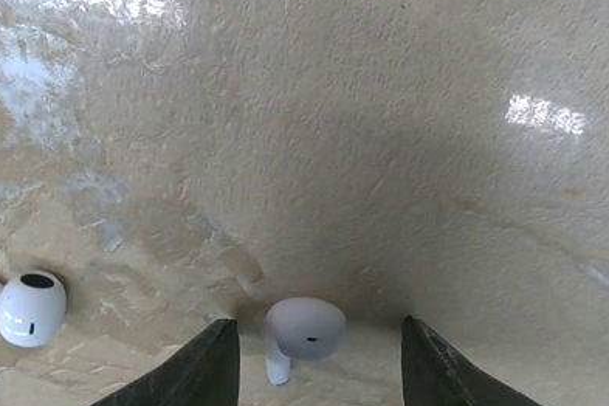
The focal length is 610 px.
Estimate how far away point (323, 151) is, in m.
0.124
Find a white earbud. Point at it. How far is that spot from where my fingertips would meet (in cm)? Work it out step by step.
Where the fingertips would meet: at (319, 332), depth ≈ 14.9 cm
White earbud: at (304, 327), depth ≈ 14.7 cm
Ahead = object depth - fingertip depth = 14.7 - 14.9 = -0.2 cm
Right of the fingertips ≈ -0.4 cm
Down from the fingertips ≈ -0.1 cm
Total distance = √(ahead² + right² + down²) = √((-0.2)² + (-0.4)² + (-0.1)²) = 0.5 cm
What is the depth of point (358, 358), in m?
0.158
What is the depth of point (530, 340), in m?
0.149
